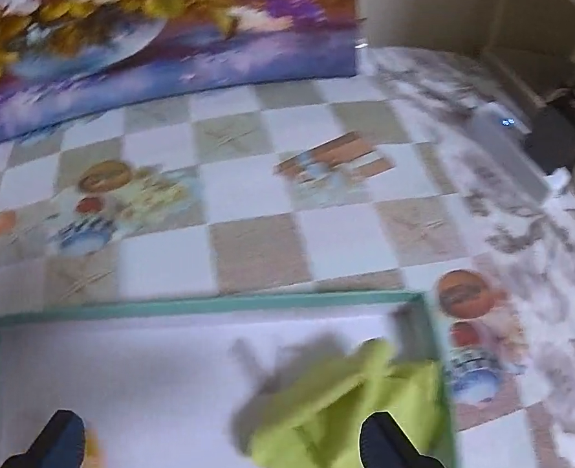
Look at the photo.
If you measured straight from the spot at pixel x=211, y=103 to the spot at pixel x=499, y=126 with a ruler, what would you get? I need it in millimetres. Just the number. 288
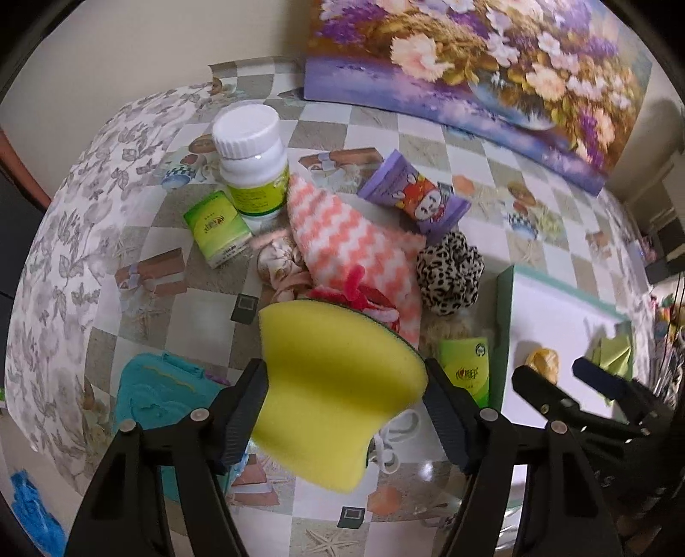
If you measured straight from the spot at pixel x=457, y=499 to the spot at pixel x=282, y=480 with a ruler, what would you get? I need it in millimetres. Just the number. 157
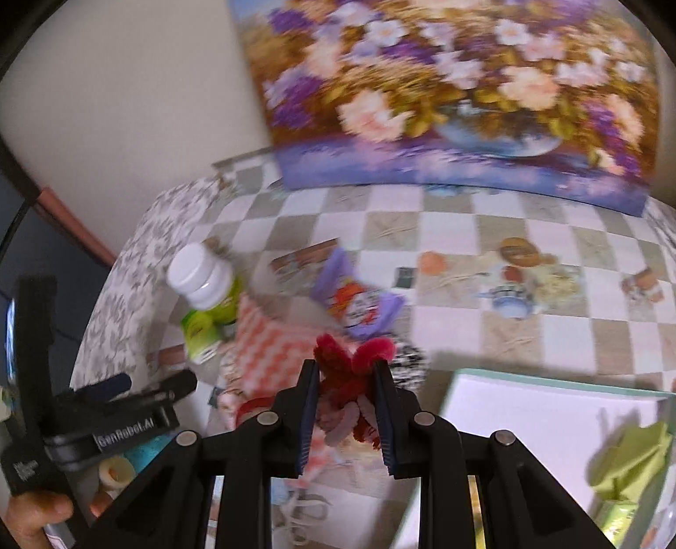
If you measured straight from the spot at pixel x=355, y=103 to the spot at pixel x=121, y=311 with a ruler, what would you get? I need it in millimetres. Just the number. 529
